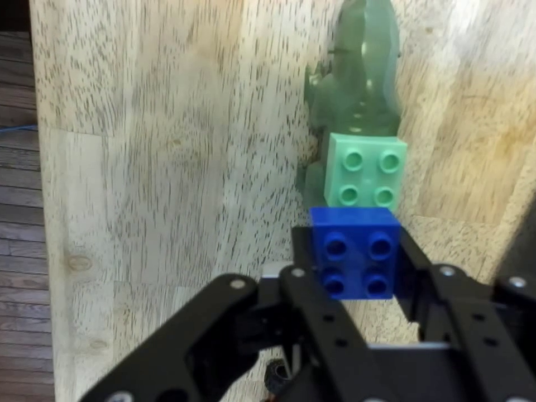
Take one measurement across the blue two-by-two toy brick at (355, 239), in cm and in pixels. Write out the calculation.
Real size ≈ 3.7 cm
Edge pixels: (355, 207), (356, 299)
Size in pixels = √((356 − 355)² + (299 − 207)²) = 92 px
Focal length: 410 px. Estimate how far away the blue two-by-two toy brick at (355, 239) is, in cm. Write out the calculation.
Depth = focal length × real size ÷ size in pixels = 410 × 3.7 ÷ 92 = 16.5 cm
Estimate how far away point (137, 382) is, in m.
0.083
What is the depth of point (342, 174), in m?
0.182
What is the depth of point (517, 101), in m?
0.251
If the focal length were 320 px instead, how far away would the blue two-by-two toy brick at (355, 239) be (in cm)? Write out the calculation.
Depth = focal length × real size ÷ size in pixels = 320 × 3.7 ÷ 92 = 12.9 cm
